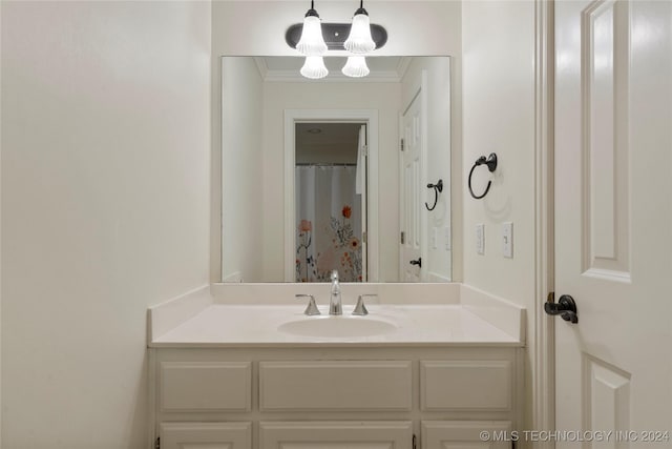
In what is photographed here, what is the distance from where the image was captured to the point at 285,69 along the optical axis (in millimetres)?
1812

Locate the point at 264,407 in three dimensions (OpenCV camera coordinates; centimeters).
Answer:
(-21, 53, 119)

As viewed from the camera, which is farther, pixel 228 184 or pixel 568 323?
pixel 228 184

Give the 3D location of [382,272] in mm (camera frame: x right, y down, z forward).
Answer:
(208, 215, 1814)

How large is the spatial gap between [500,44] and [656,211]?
2.82 feet

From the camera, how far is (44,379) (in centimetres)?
76

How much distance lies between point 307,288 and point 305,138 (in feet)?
2.20

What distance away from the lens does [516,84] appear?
123 centimetres

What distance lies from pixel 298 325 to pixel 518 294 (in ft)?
2.50

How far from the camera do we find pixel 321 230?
183 cm

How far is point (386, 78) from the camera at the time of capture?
1.82 m

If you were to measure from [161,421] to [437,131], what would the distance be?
1496mm

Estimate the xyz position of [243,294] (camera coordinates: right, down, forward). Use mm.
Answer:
(-404, 306, 1771)

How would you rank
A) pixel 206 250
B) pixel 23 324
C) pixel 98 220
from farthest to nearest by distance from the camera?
pixel 206 250
pixel 98 220
pixel 23 324

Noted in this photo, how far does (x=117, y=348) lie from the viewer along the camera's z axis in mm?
1014

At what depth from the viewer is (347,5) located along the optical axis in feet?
5.94

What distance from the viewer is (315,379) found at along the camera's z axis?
1191 mm

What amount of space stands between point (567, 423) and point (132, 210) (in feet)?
4.08

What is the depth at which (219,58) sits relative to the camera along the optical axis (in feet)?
5.89

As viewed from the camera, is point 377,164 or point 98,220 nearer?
point 98,220

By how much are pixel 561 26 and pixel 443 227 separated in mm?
901

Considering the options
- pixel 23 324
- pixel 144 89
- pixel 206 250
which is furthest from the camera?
pixel 206 250

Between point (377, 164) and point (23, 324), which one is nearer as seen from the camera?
point (23, 324)
